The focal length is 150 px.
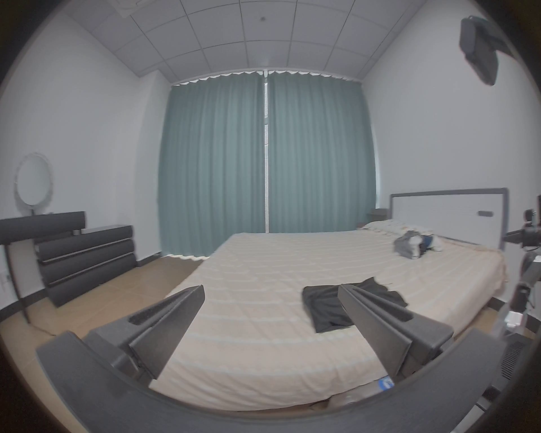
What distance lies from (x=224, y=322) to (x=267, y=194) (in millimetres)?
1670

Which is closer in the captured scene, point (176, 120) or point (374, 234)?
point (374, 234)

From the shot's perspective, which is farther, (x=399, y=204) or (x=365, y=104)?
(x=365, y=104)

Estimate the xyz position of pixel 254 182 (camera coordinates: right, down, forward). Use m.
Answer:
(-0.199, -0.440, 1.879)

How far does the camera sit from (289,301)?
0.432m

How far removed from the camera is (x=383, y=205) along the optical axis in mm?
1788

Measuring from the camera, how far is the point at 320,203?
1.920 m

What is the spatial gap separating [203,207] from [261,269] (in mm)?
1529

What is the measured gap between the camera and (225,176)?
6.104 feet

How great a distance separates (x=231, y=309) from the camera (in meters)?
0.389

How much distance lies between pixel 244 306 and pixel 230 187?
167.2 cm

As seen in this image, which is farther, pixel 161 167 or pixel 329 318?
pixel 161 167

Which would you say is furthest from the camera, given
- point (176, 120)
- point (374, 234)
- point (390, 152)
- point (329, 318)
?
point (176, 120)

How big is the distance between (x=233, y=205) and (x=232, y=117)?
49.45 inches

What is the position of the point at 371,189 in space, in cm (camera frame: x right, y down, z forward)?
(154.1, -41.1, 192.0)

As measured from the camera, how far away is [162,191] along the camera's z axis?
1.855 m

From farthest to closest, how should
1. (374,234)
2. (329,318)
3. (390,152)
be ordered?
1. (390,152)
2. (374,234)
3. (329,318)

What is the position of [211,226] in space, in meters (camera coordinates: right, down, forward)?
(-0.799, 0.141, 1.922)

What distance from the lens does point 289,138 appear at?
1830 millimetres

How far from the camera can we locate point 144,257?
1585 millimetres

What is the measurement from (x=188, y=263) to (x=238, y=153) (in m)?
1.627

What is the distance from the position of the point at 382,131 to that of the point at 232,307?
259.6cm

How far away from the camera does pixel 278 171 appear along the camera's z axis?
1.870 m
